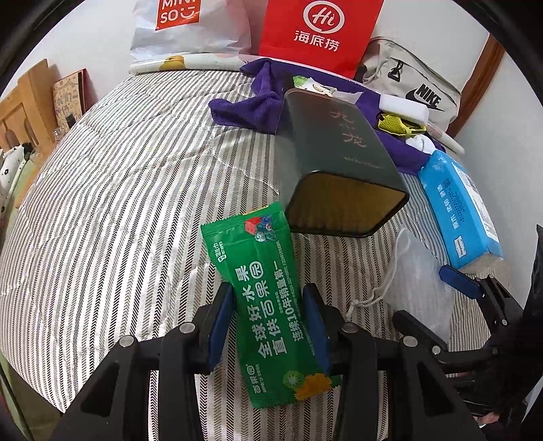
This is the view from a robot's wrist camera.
The image puts the point at (365, 119) at a depth of 15.3 centimetres.
The camera sees the dark tin @ (336, 159) at a depth of 10.8 centimetres.
As the crow flies, the striped bed @ (119, 204) to the dark tin @ (336, 159) is 16.3 centimetres.
Looking through the camera, the striped bed @ (119, 204) is about 13.7 centimetres away.
